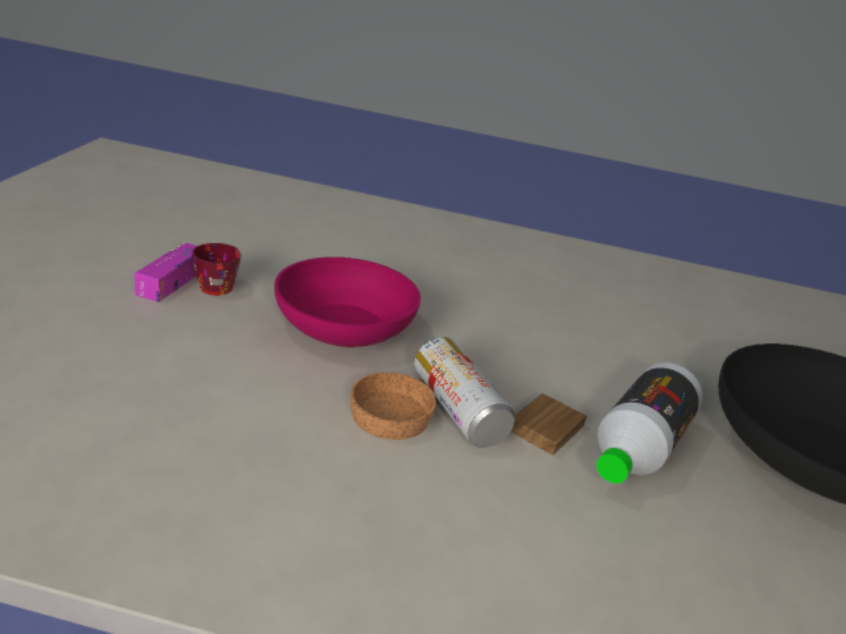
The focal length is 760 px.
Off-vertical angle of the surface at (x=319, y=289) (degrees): 46
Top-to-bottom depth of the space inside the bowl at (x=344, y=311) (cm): 4.8
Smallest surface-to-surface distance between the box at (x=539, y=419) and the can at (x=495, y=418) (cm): 1.0
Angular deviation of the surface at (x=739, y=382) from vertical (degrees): 44
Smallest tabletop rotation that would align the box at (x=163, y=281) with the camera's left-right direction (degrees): 73
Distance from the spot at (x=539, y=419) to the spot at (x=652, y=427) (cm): 11.7
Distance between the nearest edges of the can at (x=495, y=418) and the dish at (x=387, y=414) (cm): 0.5
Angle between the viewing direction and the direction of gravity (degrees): 61
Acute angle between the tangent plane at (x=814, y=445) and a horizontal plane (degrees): 0
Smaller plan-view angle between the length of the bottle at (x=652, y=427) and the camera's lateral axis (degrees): 56
